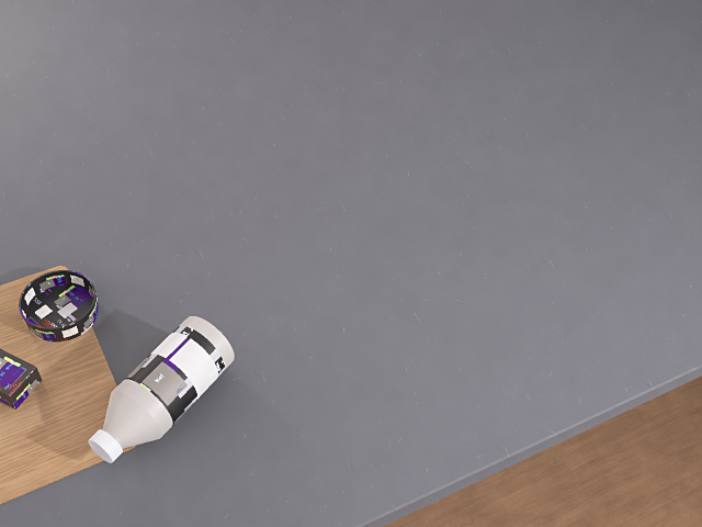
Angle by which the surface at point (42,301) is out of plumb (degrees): 89
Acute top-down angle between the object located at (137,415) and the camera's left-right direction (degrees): 56
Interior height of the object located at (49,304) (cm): 2
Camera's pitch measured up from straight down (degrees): 40
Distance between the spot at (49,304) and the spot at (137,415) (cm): 21
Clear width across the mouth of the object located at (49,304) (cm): 7
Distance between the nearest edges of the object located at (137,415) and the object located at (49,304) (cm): 9
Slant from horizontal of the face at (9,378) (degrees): 0
